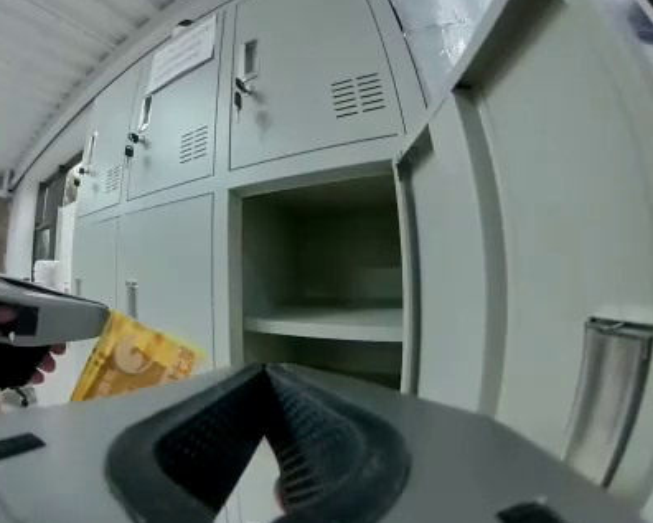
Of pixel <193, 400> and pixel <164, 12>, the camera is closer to pixel <193, 400>.
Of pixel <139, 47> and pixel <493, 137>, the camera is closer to pixel <493, 137>.
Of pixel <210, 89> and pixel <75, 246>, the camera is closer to pixel <210, 89>.
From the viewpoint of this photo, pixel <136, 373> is 151 millimetres away.
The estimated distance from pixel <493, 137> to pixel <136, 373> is 305 millimetres.
